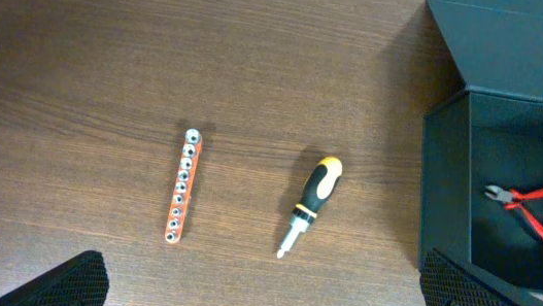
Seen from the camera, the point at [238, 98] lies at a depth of 39.5 cm.
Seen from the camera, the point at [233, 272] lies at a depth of 35.0 cm.
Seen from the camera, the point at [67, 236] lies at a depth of 34.6 cm.
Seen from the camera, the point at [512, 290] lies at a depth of 6.9 cm.
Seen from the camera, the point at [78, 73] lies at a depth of 38.7 cm.
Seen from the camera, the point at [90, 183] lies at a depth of 36.0 cm.
